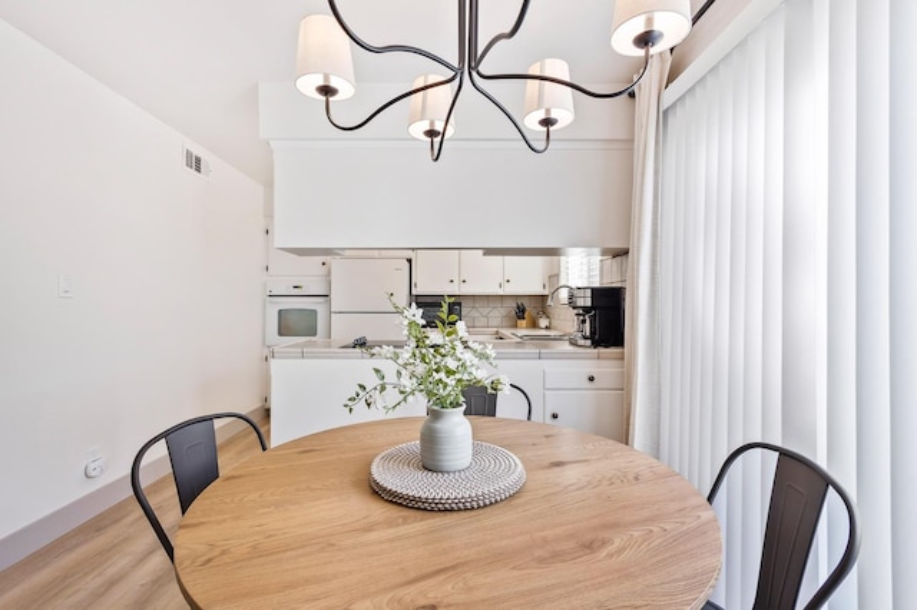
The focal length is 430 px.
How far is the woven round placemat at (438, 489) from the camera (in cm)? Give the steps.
Edges: (369, 475), (526, 475)
Physical size ≈ 36.4 cm
Size in pixels = 526 − 369 = 157 px
Distance = focal length × physical size ÷ size in pixels = 430 × 36.4 ÷ 157 = 99.7 cm
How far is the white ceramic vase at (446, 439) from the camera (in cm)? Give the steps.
Edges: (446, 408), (446, 472)
Physical size ≈ 15.7 cm
Size in pixels = 472 − 408 = 64 px
Distance = focal length × physical size ÷ size in pixels = 430 × 15.7 ÷ 64 = 105.5 cm
